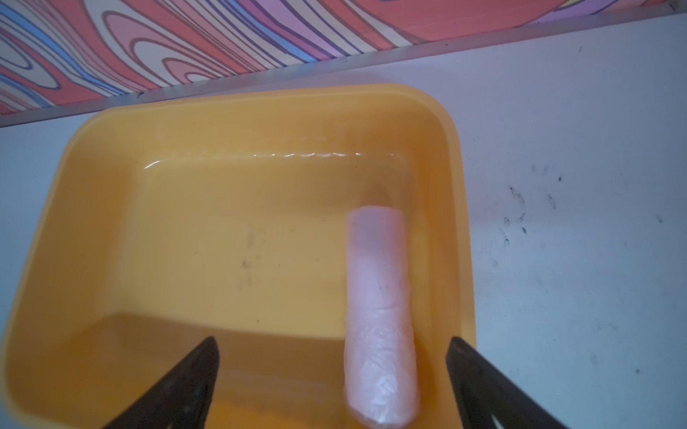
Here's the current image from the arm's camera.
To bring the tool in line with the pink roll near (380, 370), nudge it right.
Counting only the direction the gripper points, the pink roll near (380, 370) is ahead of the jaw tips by 40 mm.
